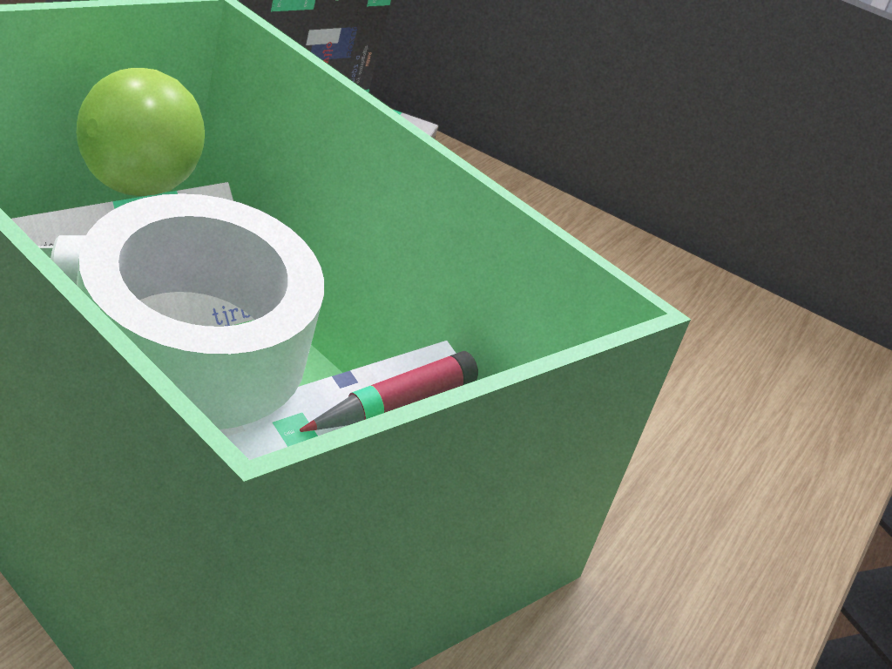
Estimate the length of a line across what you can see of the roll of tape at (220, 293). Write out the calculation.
Actual size ≈ 11.5 cm
Edges: (130, 202), (302, 376)
Size in pixels = √((302 - 130)² + (376 - 202)²) = 245 px
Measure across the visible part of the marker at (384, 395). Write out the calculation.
Actual size ≈ 9.2 cm
Edges: (306, 424), (475, 363)
Size in pixels = √((475 - 306)² + (424 - 363)²) = 180 px
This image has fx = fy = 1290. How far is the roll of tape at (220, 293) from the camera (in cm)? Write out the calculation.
Depth = focal length × actual size / size in pixels = 1290 × 11.5 / 245 = 60.6 cm
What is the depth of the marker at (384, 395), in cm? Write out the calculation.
Depth = focal length × actual size / size in pixels = 1290 × 9.2 / 180 = 65.9 cm
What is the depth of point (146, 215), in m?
0.601
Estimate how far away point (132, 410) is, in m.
0.477
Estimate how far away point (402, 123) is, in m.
0.711
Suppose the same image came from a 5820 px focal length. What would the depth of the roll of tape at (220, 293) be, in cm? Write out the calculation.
Depth = focal length × actual size / size in pixels = 5820 × 11.5 / 245 = 273.2 cm
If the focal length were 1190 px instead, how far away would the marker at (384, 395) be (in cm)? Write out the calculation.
Depth = focal length × actual size / size in pixels = 1190 × 9.2 / 180 = 60.8 cm
